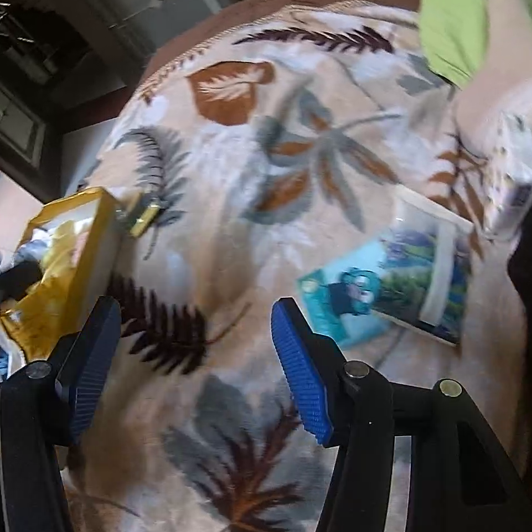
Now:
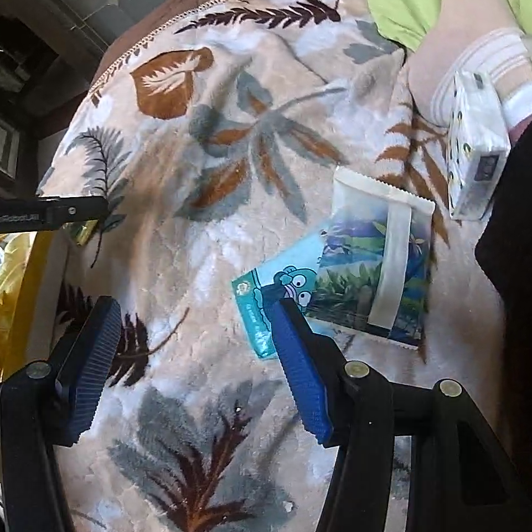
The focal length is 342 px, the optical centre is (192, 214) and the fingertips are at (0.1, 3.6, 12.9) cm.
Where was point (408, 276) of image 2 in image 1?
[453, 282]
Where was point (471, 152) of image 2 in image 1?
[511, 182]
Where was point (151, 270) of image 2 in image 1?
[214, 266]
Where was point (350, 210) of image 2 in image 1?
[408, 222]
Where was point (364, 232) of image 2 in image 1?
[419, 242]
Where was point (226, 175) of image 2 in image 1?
[288, 183]
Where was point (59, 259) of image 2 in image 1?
[110, 248]
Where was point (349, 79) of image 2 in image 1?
[404, 107]
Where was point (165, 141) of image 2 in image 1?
[227, 146]
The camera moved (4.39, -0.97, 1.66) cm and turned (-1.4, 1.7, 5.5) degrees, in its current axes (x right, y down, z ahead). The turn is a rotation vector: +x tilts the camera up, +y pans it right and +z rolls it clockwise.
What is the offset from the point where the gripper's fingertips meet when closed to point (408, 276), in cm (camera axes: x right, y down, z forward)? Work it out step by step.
Same point in image 1: (453, 282)
Lens distortion: too large to triangulate
Depth ≈ 14.9 cm
Right of the camera ≈ 11.2 cm
Down from the camera ≈ 3.2 cm
Offset = (right, down, depth) − fingertips = (11.2, 3.2, 14.9) − (0.1, 3.6, 12.9) = (11.1, -0.4, 2.0) cm
Would the fingertips close on that exact spot? no
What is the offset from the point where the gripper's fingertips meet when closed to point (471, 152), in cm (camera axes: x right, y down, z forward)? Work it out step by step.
Same point in image 1: (511, 182)
Lens distortion: too large to triangulate
Depth ≈ 11.2 cm
Right of the camera ≈ 12.4 cm
Down from the camera ≈ -2.8 cm
Offset = (right, down, depth) − fingertips = (12.4, -2.8, 11.2) − (0.1, 3.6, 12.9) = (12.3, -6.4, -1.7) cm
Would the fingertips close on that exact spot? no
